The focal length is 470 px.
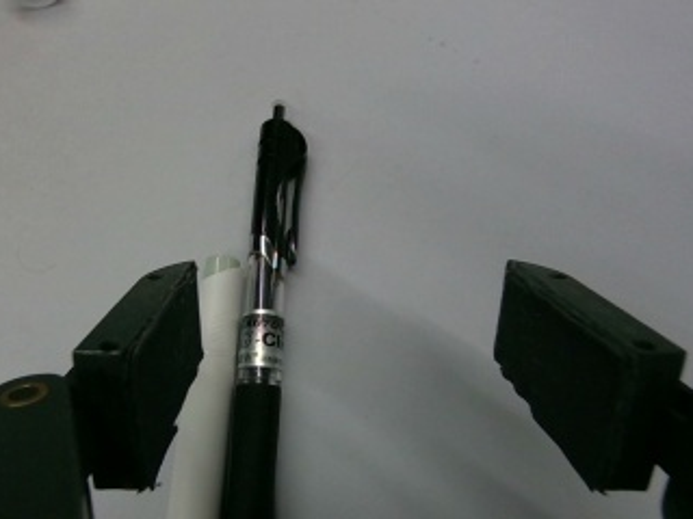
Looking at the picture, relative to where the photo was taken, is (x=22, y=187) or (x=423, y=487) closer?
(x=423, y=487)

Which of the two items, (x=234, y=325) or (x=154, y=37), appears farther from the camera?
(x=154, y=37)

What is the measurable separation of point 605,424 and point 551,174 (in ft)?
0.325

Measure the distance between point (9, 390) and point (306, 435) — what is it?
7.5 cm

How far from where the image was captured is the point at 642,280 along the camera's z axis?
13.7cm

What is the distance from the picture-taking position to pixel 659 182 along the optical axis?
0.151 m

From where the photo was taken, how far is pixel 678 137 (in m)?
0.158

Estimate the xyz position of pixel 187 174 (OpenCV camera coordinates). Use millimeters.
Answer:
(-54, -29, 156)

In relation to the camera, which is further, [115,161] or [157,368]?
[115,161]

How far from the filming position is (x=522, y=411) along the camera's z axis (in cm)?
12.3

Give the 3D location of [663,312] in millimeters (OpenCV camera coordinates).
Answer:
(85, 14, 133)

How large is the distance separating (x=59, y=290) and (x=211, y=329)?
0.176ft

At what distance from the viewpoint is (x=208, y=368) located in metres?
0.122

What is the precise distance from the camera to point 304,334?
132 millimetres

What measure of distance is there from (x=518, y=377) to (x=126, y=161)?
0.140m

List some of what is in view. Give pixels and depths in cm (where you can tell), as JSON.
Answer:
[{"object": "black pen", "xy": [267, 314], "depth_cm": 12.5}, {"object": "white stick", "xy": [206, 368]}]

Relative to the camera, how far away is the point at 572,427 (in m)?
0.079

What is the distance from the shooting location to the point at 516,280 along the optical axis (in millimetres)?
91
